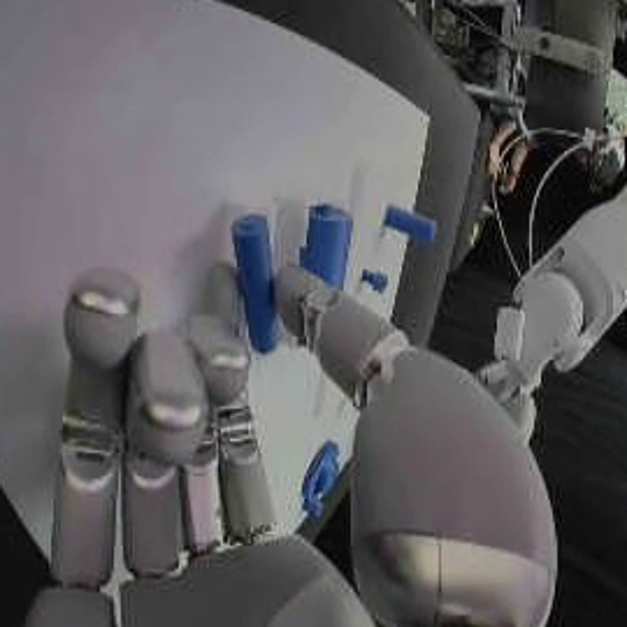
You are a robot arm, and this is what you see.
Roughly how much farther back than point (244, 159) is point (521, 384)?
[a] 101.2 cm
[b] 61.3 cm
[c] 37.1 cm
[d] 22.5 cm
d

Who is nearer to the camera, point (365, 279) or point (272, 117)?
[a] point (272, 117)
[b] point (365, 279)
a

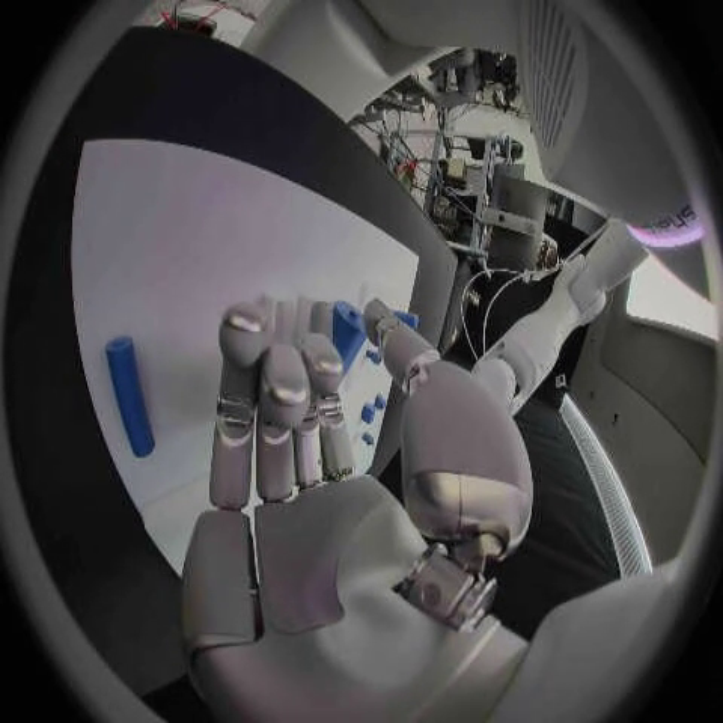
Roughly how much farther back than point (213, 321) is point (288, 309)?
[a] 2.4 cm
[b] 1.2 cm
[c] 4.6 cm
c

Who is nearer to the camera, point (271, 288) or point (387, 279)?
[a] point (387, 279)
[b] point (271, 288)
b

